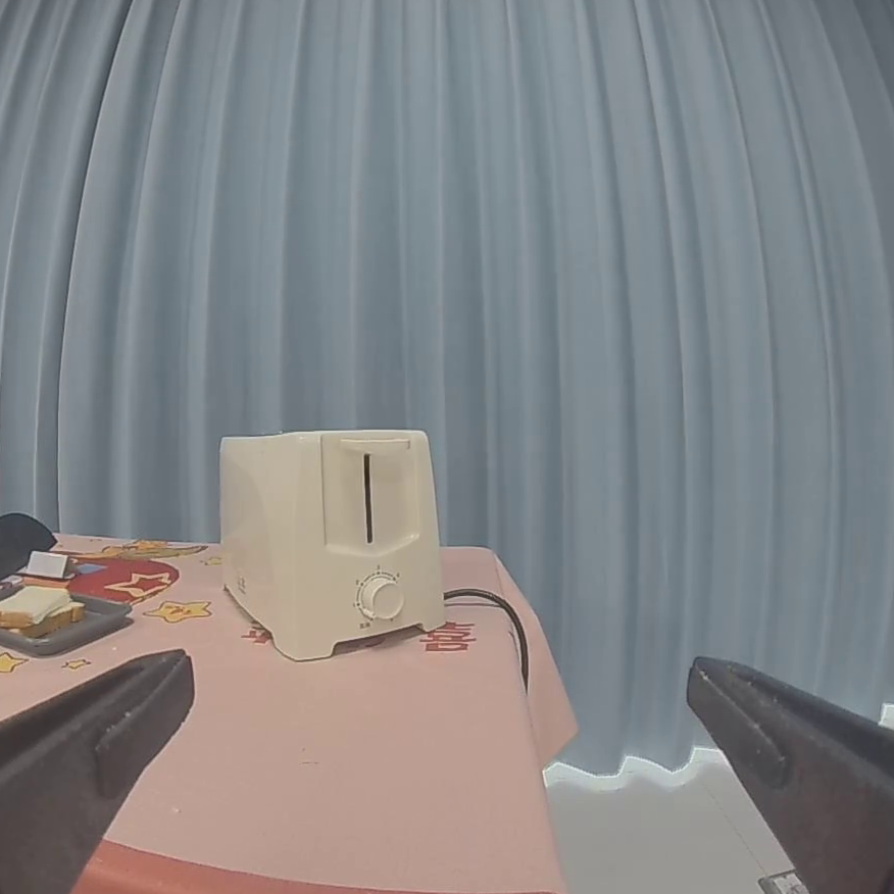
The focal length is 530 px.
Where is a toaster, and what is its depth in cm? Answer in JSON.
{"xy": [326, 514], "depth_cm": 36.3}
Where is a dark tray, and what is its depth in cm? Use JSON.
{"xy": [101, 612], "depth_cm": 40.1}
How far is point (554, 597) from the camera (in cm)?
122.4
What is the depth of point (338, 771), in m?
0.22
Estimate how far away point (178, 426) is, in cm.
131.0
